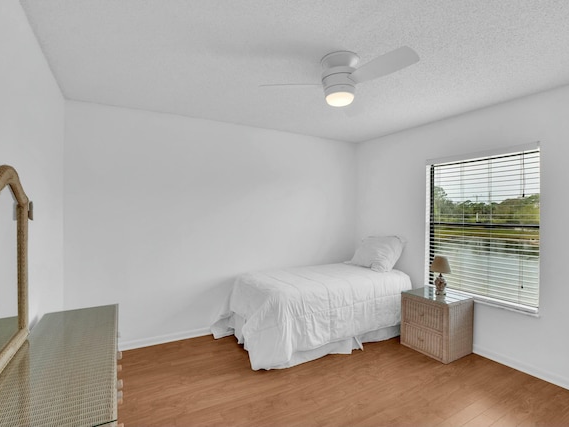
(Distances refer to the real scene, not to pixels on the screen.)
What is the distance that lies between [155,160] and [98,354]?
2182 mm

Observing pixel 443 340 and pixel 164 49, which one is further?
pixel 443 340

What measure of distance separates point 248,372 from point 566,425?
225 centimetres

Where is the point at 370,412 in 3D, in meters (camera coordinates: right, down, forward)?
(0.60, 1.40, 2.22)

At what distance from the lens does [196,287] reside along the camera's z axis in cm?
344

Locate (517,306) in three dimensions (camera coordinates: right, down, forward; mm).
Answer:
(2098, 839, 2893)

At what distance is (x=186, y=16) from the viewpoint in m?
1.64

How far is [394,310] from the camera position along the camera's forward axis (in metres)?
3.48

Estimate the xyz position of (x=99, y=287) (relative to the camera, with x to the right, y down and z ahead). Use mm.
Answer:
(-1800, 719, 2974)

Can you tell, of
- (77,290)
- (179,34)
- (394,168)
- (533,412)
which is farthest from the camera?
(394,168)

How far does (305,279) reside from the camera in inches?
131

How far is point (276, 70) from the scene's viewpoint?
2.26 metres

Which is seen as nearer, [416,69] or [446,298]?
[416,69]

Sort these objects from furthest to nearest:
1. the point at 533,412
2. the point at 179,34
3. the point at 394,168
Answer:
the point at 394,168
the point at 533,412
the point at 179,34

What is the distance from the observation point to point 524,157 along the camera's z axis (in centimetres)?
289

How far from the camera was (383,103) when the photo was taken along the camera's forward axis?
9.72ft

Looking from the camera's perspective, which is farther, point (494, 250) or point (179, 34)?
point (494, 250)

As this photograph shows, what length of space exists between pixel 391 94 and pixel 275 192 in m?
1.79

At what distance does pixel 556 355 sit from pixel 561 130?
184cm

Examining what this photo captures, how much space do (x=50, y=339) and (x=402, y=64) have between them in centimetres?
241

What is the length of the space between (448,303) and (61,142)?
384 centimetres

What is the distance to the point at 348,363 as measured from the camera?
2919 mm

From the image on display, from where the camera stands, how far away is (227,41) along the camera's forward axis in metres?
1.88
